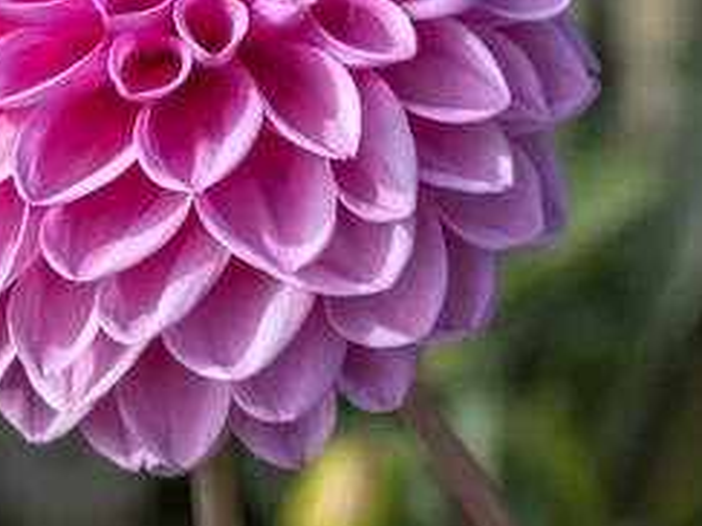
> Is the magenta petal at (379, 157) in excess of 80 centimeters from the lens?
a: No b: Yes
a
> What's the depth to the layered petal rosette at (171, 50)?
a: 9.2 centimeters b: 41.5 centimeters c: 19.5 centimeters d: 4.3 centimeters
b
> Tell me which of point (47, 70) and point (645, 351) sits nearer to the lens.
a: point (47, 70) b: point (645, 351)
a
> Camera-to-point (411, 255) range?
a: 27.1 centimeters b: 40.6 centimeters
b
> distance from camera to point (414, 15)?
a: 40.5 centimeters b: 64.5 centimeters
a
